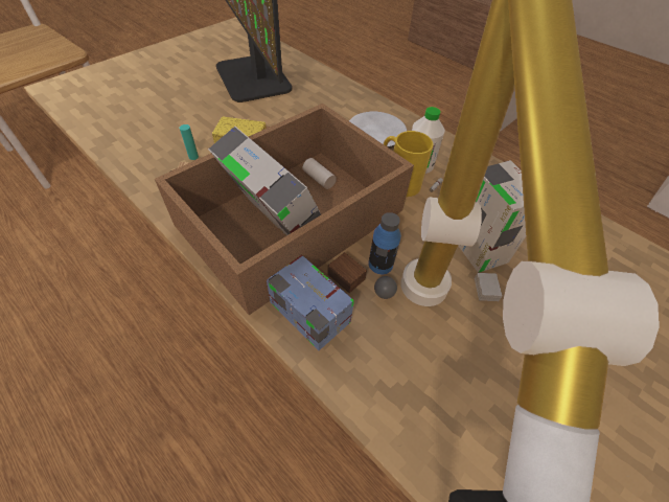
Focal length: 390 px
At what distance from the camera does the bottle at (385, 244) appear (mm)? Roughly is fine. Return JSON.
=> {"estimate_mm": 649}
the depth at the point at (215, 207) (mm)? Roughly is fine. Return JSON.
=> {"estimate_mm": 798}
I'm wondering how far the point at (213, 170) is from the cylinder at (188, 141). I need it in mm. Roughly is fine. Return JSON.
=> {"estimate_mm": 170}
At what distance from the camera does the box at (266, 182) appear (mm)? Roughly is fine. Return JSON.
=> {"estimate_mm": 610}
Could you estimate how far the point at (268, 112) is from the camera (mm)? Roughly is fine. Return JSON.
=> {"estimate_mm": 1016}
what's the gap in depth from the cylinder at (188, 141) to the plate at (378, 124)
I need it in mm. Roughly is fine. Return JSON.
=> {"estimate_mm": 143}
Can you measure the plate at (378, 124) to the box at (266, 182) (mm)? Roughly is fine. Return JSON.
=> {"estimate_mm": 491}
How far away does the point at (331, 138) sit from the point where this was shot (mm)? Roughly is fine. Return JSON.
=> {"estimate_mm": 856}
